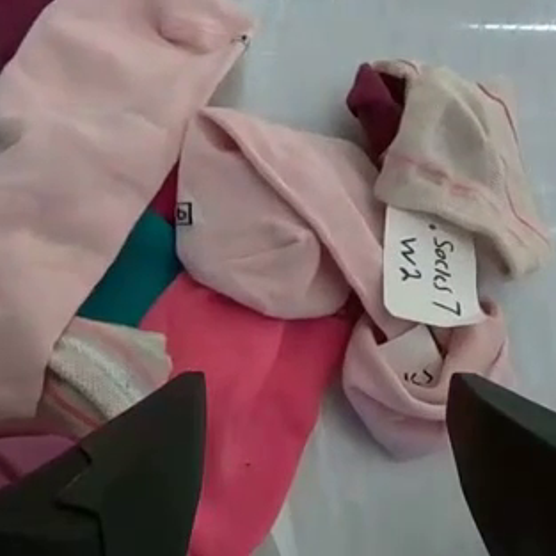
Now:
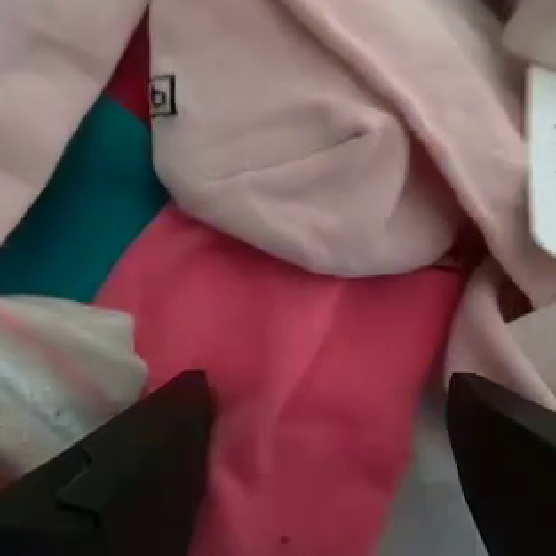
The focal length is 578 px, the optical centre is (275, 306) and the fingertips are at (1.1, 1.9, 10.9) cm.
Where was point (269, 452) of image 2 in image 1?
[239, 416]
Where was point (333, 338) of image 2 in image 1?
[279, 353]
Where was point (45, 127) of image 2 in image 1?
[117, 226]
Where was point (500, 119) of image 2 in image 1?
[369, 236]
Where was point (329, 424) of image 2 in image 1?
[275, 401]
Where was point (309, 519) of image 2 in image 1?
[261, 453]
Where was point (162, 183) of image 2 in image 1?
[181, 263]
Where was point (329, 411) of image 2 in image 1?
[275, 394]
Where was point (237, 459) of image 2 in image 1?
[221, 419]
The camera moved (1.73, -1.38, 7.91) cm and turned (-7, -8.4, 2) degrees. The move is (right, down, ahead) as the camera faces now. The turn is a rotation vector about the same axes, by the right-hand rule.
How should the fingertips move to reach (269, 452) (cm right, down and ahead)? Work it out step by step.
Match in image 1: (239, 416)
Lens distortion: small
Without the rotation = (239, 416) rotated by (7, 8.4, -2) degrees = (326, 344)
Parallax in y = 344 - 452 = -108 px
Pixels from centre = 344 - 306 = 38 px
Depth = (focal length * move down - pixels from centre * move ahead) / parallax = (578 * (-1.38) - 38 * 7.91) / (-108) = (-797.64 - 300.58) / (-108) = -1098.22 / (-108) = 10.2 cm
Right of the camera = (x - centre x) * depth / focal length = (269 - 275) * 10.2 / 578 = -0.1 cm
Down from the camera = (y - centre y) * depth / focal length = (452 - 306) * 10.2 / 578 = 2.6 cm
From the fingertips = (right, down, depth) - fingertips = (-0.1, 2.6, 10.2) - (1.1, 1.9, 10.9) = (-1.2, 0.7, -0.7) cm
Would the fingertips close on that exact spot? yes
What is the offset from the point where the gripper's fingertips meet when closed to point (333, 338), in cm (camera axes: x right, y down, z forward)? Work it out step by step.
Match in image 1: (279, 353)
Lens distortion: small
Without the rotation = (279, 353) rotated by (7, 8.4, -2) degrees = (365, 281)
Parallax in y = 281 - 338 = -57 px
Pixels from centre = 281 - 306 = -25 px
Depth = (focal length * move down - pixels from centre * move ahead) / parallax = (578 * (-1.38) - (-25) * 7.91) / (-57) = (-797.64 - (-197.75)) / (-57) = -599.89 / (-57) = 10.5 cm
Right of the camera = (x - centre x) * depth / focal length = (333 - 275) * 10.5 / 578 = 1.1 cm
Down from the camera = (y - centre y) * depth / focal length = (338 - 306) * 10.5 / 578 = 0.6 cm
From the fingertips = (right, down, depth) - fingertips = (1.1, 0.6, 10.5) - (1.1, 1.9, 10.9) = (0.0, -1.3, -0.4) cm
Would the fingertips close on that exact spot? maybe
